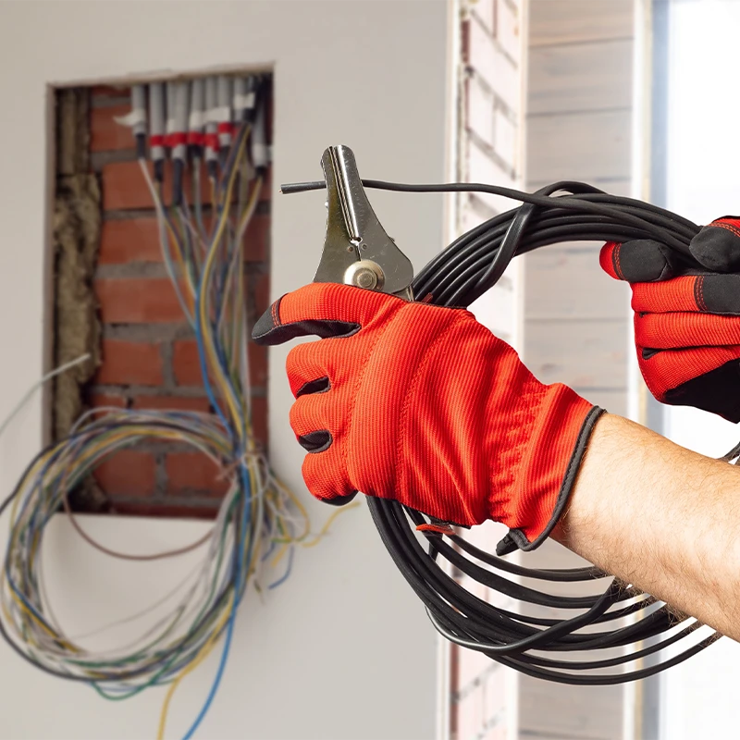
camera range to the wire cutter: 71 cm
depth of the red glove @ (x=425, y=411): 67 cm
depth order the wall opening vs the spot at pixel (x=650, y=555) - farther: The wall opening
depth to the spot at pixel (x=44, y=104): 109 cm
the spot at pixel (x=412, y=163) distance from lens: 100 cm
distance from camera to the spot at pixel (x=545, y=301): 129 cm
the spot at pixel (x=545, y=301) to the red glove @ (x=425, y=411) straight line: 65 cm
